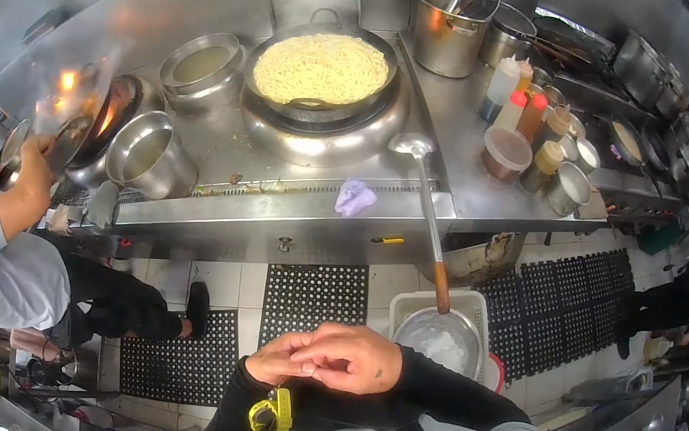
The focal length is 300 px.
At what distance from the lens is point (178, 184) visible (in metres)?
0.781

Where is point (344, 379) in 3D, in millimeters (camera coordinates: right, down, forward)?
(6, 187, 313)

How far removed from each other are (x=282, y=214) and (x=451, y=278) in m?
0.704

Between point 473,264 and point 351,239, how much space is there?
0.649 m

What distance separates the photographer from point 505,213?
2.487 feet

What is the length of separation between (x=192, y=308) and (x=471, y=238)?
1366 mm

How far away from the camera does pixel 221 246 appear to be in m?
1.486

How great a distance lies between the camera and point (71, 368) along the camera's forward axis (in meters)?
0.786

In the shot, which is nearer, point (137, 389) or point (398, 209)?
point (398, 209)

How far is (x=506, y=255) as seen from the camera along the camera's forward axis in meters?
1.015

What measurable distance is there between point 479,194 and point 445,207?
11.6 cm

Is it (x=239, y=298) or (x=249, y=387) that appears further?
(x=239, y=298)

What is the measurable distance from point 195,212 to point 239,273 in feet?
2.555

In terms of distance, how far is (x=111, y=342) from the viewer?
120.6 centimetres

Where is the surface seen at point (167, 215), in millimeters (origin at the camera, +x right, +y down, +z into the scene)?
(-510, -8, 773)

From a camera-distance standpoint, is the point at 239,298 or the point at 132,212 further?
the point at 239,298

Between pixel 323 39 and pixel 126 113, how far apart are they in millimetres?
760

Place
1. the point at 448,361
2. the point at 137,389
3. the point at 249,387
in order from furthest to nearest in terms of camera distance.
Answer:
the point at 137,389
the point at 448,361
the point at 249,387

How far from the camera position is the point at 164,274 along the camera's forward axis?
4.761 feet

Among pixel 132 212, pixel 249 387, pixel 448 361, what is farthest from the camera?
pixel 448 361

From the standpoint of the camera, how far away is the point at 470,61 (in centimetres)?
91.1

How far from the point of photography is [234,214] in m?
0.761

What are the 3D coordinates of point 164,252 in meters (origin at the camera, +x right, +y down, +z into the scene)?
(-0.975, 0.194, 1.440)
